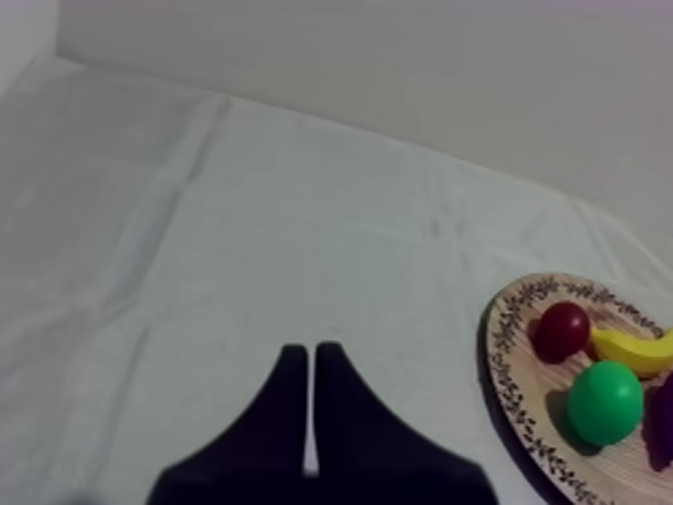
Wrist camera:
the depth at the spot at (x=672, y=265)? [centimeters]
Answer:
70.9 cm
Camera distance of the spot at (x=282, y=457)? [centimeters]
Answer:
7.3 cm
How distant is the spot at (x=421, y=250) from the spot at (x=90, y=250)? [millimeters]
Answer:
308 mm
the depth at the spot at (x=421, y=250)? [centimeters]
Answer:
51.3 cm
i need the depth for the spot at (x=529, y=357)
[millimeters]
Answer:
432 mm
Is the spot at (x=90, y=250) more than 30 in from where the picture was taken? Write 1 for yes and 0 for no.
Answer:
0
